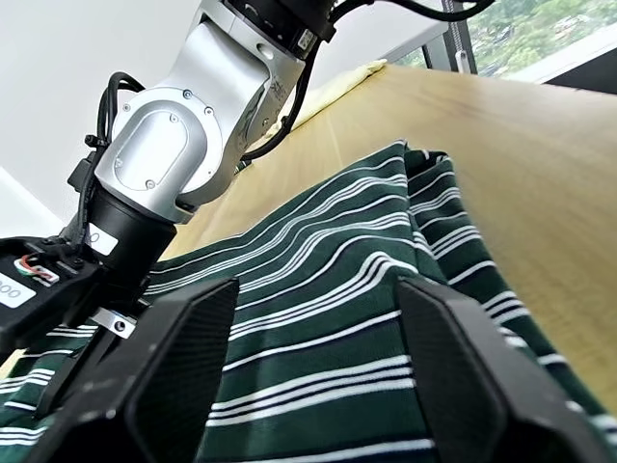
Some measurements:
> please estimate depth for the spot at (x=391, y=222)
[1] 14.8 cm
[2] 6.2 cm
[3] 9.6 cm
[1]
> please estimate depth for the spot at (x=25, y=101)
[1] 24.2 cm
[2] 64.5 cm
[3] 105.3 cm
[4] 39.5 cm
[2]
> please estimate depth for the spot at (x=12, y=139)
[1] 97.5 cm
[2] 68.4 cm
[2]
> please estimate depth for the spot at (x=577, y=198)
[1] 12.6 cm
[2] 6.7 cm
[1]
> please estimate depth for the spot at (x=279, y=418)
[1] 10.7 cm
[2] 6.1 cm
[3] 18.8 cm
[4] 33.2 cm
[1]
> please estimate depth for the spot at (x=451, y=308)
[1] 6.9 cm
[2] 12.2 cm
[3] 3.9 cm
[4] 2.2 cm
[1]
